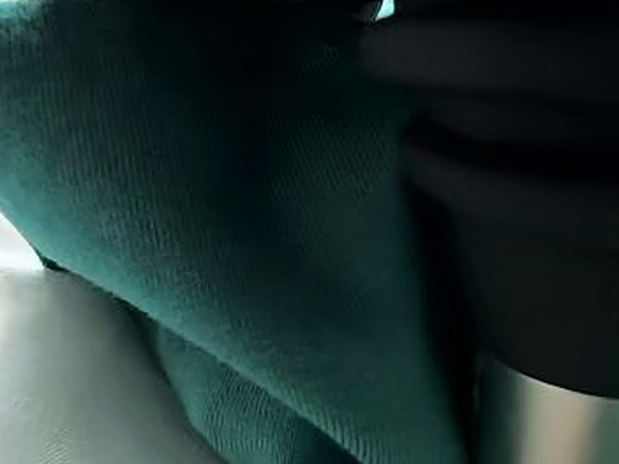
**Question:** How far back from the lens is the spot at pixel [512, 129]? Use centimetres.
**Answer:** about 6.9 cm

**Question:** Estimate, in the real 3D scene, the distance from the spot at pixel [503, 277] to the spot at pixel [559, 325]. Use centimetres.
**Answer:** about 1.1 cm

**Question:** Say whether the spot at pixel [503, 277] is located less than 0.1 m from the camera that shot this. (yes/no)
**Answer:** yes

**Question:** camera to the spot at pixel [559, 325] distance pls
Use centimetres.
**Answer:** about 8.1 cm

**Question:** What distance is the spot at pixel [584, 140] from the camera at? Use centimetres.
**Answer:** about 6.5 cm

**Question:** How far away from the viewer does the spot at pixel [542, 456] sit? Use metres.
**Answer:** about 0.091 m

